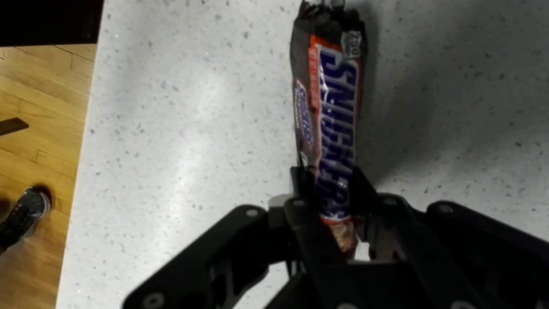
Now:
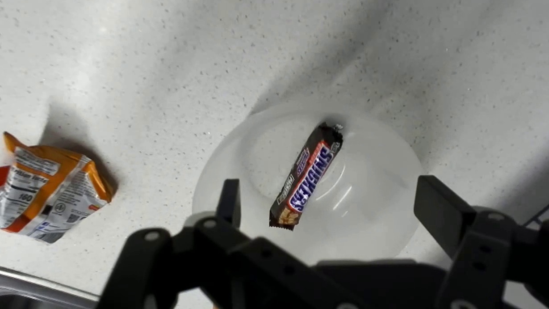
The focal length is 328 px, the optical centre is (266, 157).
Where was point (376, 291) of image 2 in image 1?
on the gripper
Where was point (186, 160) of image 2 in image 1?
out of view
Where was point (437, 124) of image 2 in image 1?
out of view
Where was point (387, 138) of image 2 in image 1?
out of view
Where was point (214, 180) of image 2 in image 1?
out of view
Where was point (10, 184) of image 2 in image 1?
out of view
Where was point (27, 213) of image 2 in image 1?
out of view
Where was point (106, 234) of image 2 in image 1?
out of view
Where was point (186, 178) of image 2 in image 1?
out of view
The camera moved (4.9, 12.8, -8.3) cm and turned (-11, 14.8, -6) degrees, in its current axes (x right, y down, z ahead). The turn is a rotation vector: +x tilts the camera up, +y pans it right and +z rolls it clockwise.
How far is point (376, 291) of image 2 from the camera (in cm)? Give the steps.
In image 1: it moves with the camera, so can't triangulate
Depth ≈ 8.7 cm
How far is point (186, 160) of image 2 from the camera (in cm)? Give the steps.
In image 1: out of view, so can't triangulate
Depth ≈ 33.7 cm
